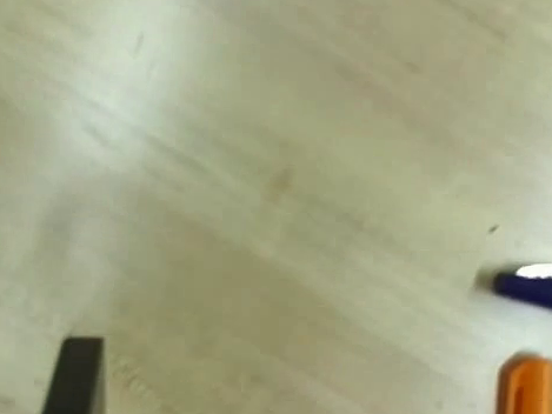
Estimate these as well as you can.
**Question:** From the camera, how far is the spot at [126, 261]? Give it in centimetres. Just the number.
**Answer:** 24.7

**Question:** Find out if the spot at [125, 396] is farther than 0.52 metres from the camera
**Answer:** No.

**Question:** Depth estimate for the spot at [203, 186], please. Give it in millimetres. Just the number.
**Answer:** 249

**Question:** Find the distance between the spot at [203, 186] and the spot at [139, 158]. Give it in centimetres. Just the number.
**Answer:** 2.0

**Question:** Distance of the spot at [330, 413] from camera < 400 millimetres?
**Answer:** Yes.

